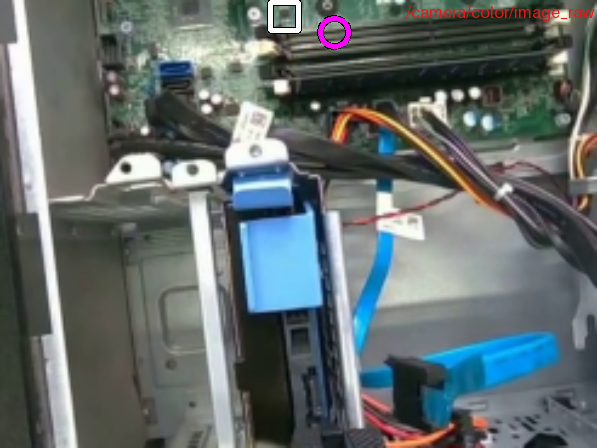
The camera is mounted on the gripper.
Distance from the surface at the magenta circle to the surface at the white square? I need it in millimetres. 28 millimeters
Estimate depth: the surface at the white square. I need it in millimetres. 302 millimeters
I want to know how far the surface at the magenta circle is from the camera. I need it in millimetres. 297 millimeters
